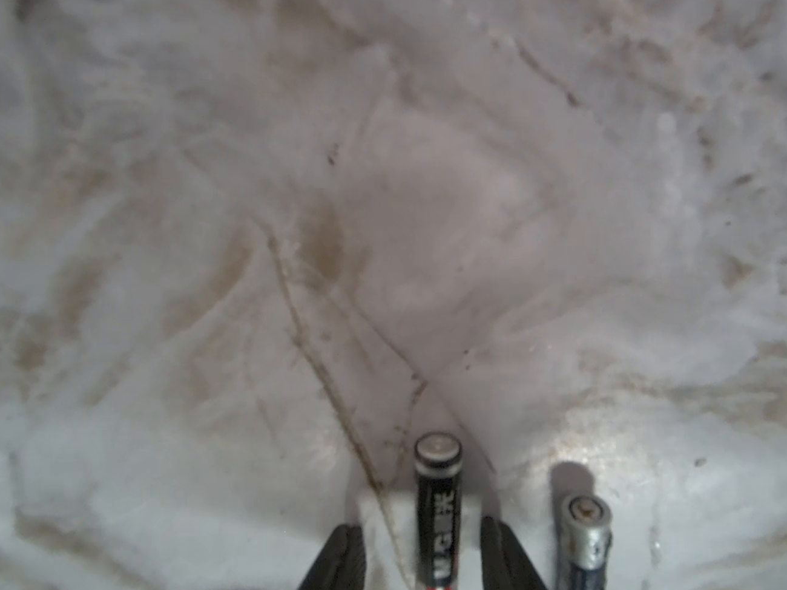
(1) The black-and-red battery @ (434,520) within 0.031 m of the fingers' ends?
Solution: yep
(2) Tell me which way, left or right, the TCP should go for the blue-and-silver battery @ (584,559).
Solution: From what I can see, right.
